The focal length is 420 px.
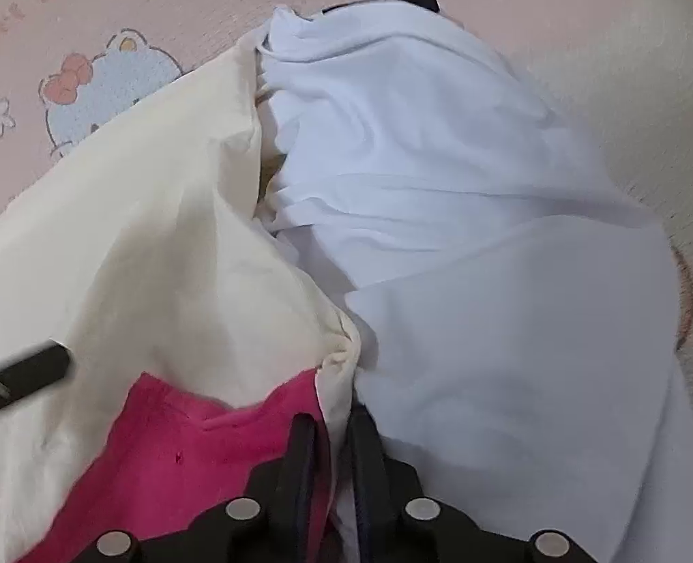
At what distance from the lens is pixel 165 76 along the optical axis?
0.39 meters

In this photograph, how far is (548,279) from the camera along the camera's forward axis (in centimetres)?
12.3

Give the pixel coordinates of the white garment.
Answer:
[474, 253]

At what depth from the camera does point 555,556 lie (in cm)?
5.5

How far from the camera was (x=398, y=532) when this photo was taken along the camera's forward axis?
6.7cm

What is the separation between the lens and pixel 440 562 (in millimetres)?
56

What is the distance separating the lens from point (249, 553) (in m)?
0.06

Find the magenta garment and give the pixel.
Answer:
(174,458)

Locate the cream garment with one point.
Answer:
(133, 253)

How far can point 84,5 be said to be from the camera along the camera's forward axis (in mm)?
317

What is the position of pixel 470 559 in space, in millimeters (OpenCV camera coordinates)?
(21, 45, 56)

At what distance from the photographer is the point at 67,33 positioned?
33.1cm
